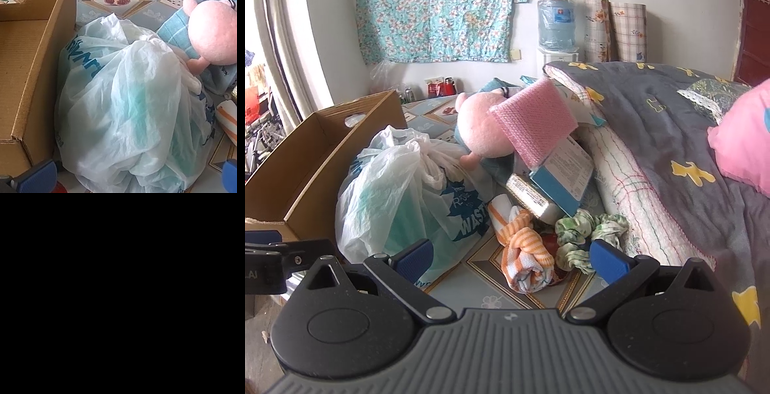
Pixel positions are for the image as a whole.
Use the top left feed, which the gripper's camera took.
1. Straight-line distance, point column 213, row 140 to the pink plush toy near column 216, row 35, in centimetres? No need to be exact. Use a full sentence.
Point column 213, row 140 and the pink plush toy near column 216, row 35 sit about 14 centimetres from each other.
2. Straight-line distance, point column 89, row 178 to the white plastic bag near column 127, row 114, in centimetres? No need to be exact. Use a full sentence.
Point column 89, row 178 and the white plastic bag near column 127, row 114 sit about 8 centimetres from each other.
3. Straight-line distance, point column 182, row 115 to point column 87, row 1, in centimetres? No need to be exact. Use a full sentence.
Point column 182, row 115 and point column 87, row 1 sit about 42 centimetres from each other.
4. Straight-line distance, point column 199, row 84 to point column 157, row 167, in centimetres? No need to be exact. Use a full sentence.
Point column 199, row 84 and point column 157, row 167 sit about 11 centimetres from each other.
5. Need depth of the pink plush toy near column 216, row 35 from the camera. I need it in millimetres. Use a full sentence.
Looking through the camera, the pink plush toy near column 216, row 35 is about 312 millimetres away.
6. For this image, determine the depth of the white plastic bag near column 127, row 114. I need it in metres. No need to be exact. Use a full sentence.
Relative to the camera, the white plastic bag near column 127, row 114 sits at a depth of 0.23 metres.
